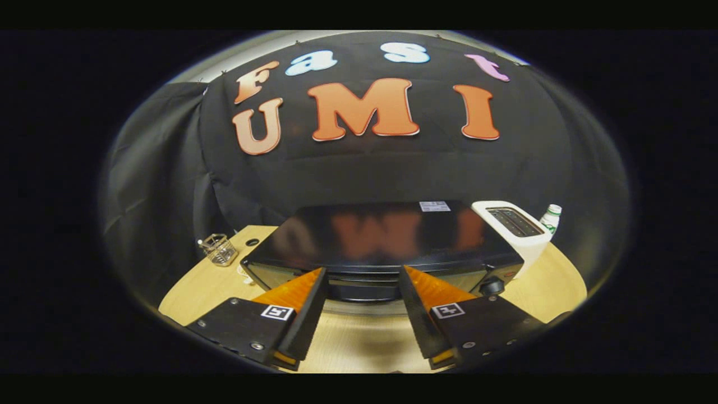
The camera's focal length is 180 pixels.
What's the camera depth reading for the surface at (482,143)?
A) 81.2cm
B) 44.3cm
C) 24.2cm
B
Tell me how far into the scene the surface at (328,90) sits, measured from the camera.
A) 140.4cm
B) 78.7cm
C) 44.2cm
C
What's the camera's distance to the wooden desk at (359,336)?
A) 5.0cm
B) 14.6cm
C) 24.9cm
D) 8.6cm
C
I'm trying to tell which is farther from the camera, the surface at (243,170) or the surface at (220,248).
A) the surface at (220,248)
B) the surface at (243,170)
B
